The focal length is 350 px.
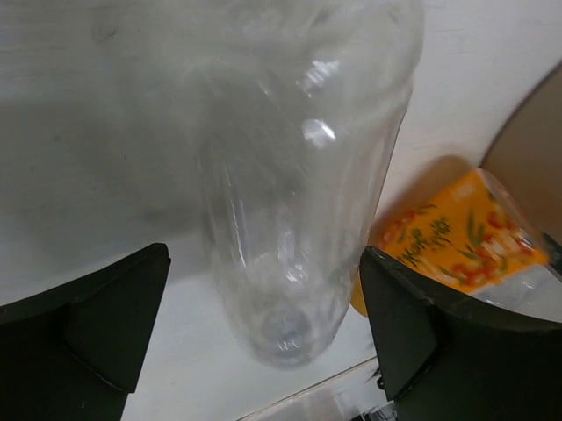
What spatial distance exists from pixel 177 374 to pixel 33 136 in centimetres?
22.2

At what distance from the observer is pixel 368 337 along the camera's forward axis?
423 millimetres

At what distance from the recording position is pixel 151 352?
8.93 inches

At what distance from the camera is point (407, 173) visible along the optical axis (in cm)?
20.6

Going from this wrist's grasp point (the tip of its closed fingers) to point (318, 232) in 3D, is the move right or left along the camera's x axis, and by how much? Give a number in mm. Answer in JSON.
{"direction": "right", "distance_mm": 31}

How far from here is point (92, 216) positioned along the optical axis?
134 mm

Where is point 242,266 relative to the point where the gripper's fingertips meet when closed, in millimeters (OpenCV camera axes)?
(-12, 13, 45)

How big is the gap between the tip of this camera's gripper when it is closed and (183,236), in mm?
41

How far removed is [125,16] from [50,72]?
0.026 meters

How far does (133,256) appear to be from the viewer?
12.5 centimetres

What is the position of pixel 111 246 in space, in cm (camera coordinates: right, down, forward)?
(-7.1, 1.4, 14.9)

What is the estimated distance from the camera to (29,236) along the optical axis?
5.06 inches

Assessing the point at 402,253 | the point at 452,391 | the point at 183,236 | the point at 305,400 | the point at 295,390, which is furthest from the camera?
the point at 305,400

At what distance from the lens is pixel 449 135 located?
0.197m

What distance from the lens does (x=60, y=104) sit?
10.2cm

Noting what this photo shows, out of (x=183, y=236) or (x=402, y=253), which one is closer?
(x=183, y=236)

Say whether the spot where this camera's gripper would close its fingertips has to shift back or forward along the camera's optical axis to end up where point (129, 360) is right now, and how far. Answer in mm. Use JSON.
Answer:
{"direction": "back", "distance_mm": 36}

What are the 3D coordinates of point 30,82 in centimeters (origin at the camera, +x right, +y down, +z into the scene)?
(-6.8, -3.7, 9.5)

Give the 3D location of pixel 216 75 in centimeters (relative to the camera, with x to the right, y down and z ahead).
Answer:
(-2.0, -4.7, 11.6)

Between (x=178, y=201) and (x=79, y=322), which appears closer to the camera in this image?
(x=79, y=322)

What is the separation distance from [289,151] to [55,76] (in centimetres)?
8.9

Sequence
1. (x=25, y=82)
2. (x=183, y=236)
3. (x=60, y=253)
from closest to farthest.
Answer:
(x=25, y=82) → (x=60, y=253) → (x=183, y=236)

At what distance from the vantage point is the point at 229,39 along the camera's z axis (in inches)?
4.30

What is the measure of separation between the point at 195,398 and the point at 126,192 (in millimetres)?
262

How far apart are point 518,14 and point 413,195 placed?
0.354ft

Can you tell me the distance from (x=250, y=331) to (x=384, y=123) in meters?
0.176
